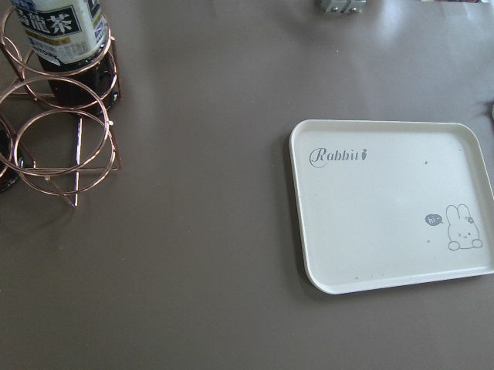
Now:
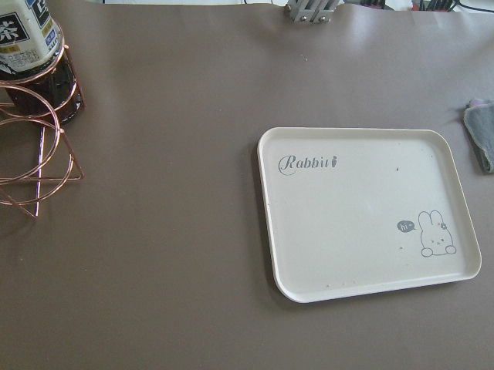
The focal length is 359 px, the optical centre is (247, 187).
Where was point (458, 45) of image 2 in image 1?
[487, 37]
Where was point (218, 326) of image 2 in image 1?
[251, 315]
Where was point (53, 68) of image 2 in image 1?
[100, 60]
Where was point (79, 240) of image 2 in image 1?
[119, 230]
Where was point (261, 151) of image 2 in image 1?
[293, 143]
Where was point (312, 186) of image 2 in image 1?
[343, 179]
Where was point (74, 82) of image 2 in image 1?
[115, 74]
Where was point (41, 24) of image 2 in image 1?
[92, 16]
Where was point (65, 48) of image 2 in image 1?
[112, 40]
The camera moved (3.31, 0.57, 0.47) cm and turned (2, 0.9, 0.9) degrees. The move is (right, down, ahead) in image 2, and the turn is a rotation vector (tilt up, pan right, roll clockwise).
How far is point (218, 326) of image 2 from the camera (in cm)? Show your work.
Same point in image 1: (251, 315)
Lens distortion: small
With the camera's turn undone = (251, 315) rotated by (-2, -0.9, -0.9) degrees = (248, 329)
Disparity in x = 248 - 218 = 30 px
Pixels from centre = 248 - 247 = 1 px
Depth = (focal length · move right - pixels from centre · move ahead) / disparity = (359 · 3.31 - 1 · 0.47) / 30 = (1188.29 - 0.47) / 30 = 1187.82 / 30 = 39.6 cm
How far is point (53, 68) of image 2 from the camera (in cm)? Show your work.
Same point in image 1: (100, 60)
Lens distortion: small
With the camera's turn undone = (100, 60) rotated by (-2, -0.9, -0.9) degrees = (93, 75)
Disparity in x = 93 - 53 = 40 px
Pixels from centre = 93 - 247 = -154 px
Depth = (focal length · move right - pixels from centre · move ahead) / disparity = (359 · 3.31 - (-154) · 0.47) / 40 = (1188.29 - (-72.38)) / 40 = 1260.67 / 40 = 31.5 cm
